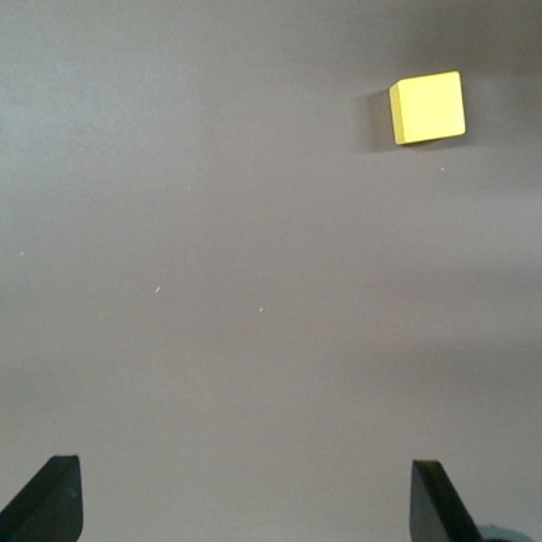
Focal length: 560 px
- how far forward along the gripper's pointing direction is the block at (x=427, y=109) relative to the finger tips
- About 12.0 inches along the axis.
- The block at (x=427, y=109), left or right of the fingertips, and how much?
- Estimate: 4.9 inches to the right.
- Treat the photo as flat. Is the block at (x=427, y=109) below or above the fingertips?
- The block at (x=427, y=109) appears above the fingertips in the photo.
